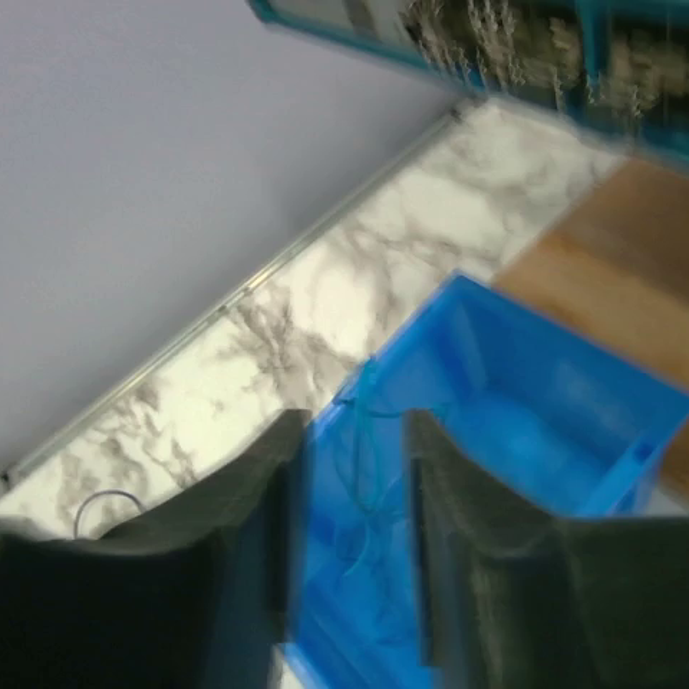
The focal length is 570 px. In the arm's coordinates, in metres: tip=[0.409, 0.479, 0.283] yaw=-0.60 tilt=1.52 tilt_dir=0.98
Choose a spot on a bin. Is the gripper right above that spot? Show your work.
Bin: at (563, 404)
Going straight down, the gripper lands at: (494, 609)
Gap right in the image ≈ 0.062 m
Gap up in the image ≈ 0.104 m
Image right, in the arm's axes = (cos(yaw), sin(yaw)) = (cos(-0.60), sin(-0.60)) = (0.825, -0.565)
Image up, in the arm's axes = (-sin(yaw), cos(yaw)) = (0.565, 0.825)
Move = gap right * image right + gap up * image up = 0.062 * (0.825, -0.565) + 0.104 * (0.565, 0.825) = (0.110, 0.051) m
Target = tip + move = (0.409, 0.479) + (0.110, 0.051) = (0.519, 0.530) m
Length of the move = sqrt(0.110^2 + 0.051^2) = 0.121 m
Lined up (within 0.02 m)? 0.121 >= 0.02, so no
